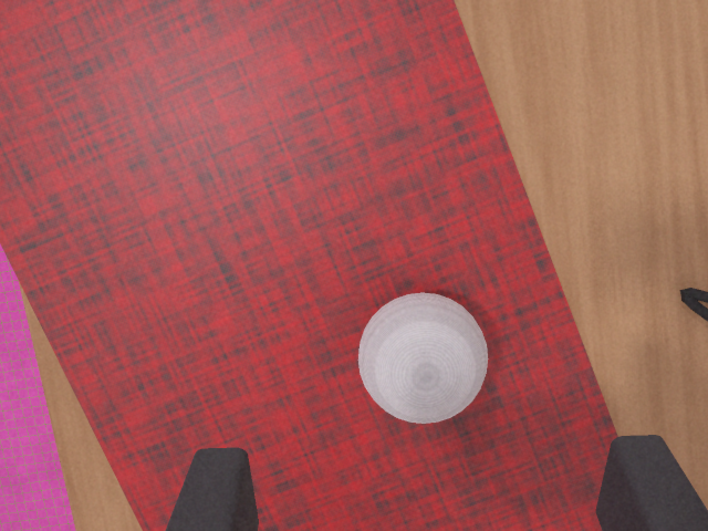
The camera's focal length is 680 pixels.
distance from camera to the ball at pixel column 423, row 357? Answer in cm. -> About 25.3 centimetres from the camera.
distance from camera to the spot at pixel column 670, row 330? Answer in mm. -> Approximately 301 millimetres.
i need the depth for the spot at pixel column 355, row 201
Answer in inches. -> About 11.7 inches.
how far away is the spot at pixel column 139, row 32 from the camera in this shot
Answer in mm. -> I'd estimate 291 millimetres.
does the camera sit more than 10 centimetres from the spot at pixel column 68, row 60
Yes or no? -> yes
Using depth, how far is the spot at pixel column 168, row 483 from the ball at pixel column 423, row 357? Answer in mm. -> I'd say 148 millimetres.
